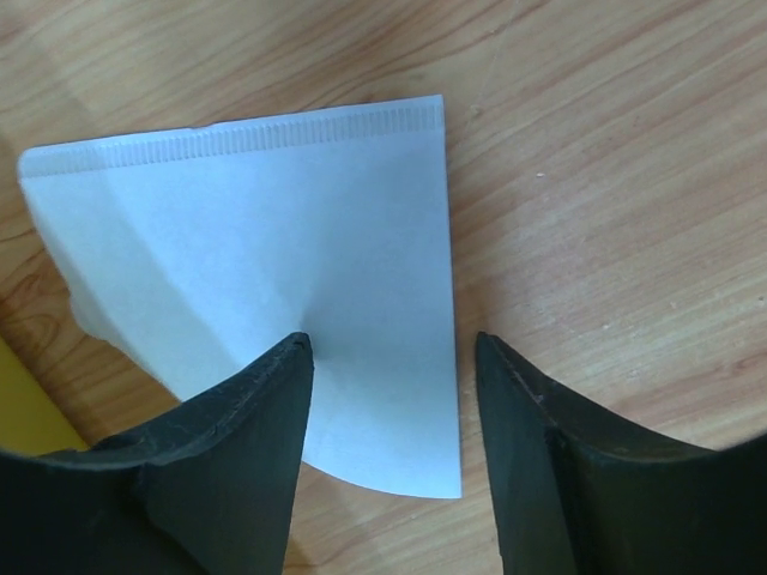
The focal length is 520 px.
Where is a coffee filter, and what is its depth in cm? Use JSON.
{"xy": [289, 241], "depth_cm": 14.1}
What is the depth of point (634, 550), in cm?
5.6
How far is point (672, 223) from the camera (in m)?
0.139
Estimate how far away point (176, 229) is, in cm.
14.0
